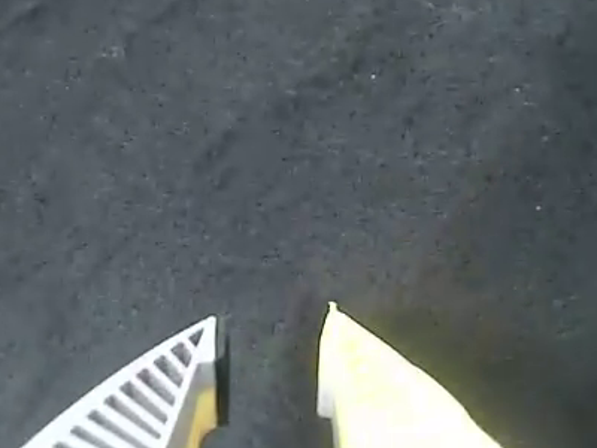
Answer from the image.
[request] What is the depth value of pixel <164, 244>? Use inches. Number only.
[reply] 5.8
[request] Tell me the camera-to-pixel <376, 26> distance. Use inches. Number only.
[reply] 5.7
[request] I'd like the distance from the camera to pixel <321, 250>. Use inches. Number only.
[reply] 5.6
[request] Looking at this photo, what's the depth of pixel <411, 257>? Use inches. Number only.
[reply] 5.5
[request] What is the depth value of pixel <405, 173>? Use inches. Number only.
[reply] 5.5
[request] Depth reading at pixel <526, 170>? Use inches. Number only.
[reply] 5.4
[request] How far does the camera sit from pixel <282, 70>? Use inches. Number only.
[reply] 5.8
